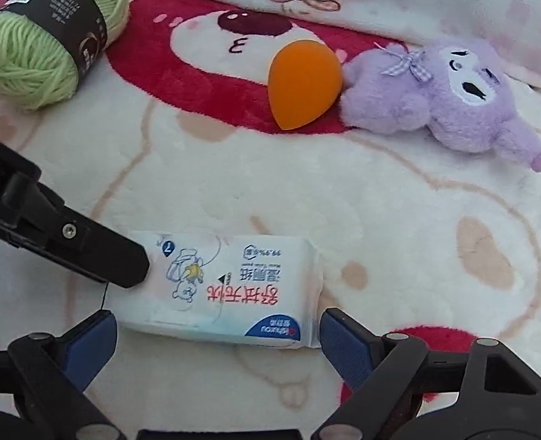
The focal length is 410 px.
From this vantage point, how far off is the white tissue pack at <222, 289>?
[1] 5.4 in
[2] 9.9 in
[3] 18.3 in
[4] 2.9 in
[1]
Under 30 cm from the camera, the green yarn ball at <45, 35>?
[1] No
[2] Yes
[2]
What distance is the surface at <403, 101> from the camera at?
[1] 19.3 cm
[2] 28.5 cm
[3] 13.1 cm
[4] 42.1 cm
[1]
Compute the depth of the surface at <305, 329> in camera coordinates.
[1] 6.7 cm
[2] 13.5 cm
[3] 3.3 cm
[2]
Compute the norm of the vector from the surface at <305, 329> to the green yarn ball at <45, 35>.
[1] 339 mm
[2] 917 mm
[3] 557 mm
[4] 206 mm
[4]
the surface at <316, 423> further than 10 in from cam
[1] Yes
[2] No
[2]
